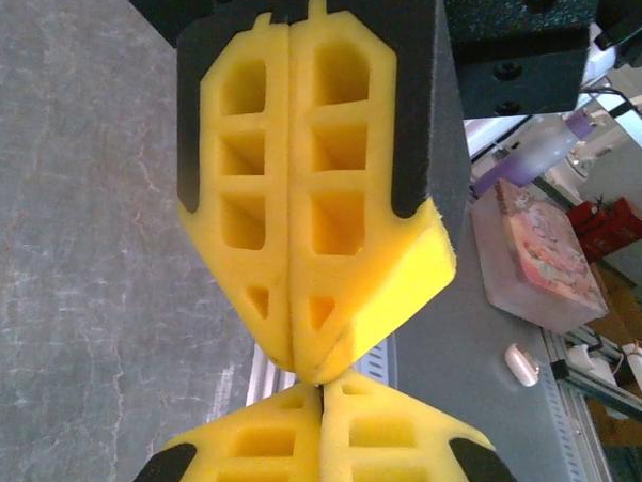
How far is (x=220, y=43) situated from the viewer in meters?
0.079

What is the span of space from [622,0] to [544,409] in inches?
21.71

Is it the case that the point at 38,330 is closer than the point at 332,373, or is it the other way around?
the point at 332,373

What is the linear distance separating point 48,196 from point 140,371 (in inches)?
6.60

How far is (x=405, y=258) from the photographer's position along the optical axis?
0.066 m

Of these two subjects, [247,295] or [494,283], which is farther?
[494,283]

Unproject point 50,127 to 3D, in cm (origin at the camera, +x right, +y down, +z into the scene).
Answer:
(-25.1, -10.5, 38.3)

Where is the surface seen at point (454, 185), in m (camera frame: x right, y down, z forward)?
(0.025, -0.011, 0.080)

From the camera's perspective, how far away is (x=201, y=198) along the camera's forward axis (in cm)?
8.1

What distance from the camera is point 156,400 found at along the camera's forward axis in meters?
0.318

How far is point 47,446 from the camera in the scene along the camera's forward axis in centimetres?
26.5

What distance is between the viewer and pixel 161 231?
39.7cm

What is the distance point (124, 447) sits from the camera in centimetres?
29.0

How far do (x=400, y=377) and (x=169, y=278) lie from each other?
0.285m

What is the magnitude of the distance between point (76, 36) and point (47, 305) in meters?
0.323

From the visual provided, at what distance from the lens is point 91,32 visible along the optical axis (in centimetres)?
47.8

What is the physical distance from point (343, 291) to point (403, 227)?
0.014 meters

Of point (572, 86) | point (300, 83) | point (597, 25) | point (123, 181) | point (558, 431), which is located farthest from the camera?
point (558, 431)

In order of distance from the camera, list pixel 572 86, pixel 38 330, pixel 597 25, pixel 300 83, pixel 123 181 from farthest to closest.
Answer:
pixel 123 181 > pixel 597 25 > pixel 38 330 > pixel 572 86 > pixel 300 83

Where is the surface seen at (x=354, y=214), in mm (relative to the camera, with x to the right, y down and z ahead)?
(6, -5, 74)

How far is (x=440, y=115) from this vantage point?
67 mm

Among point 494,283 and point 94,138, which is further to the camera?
point 494,283

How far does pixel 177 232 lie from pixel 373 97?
1.220 feet
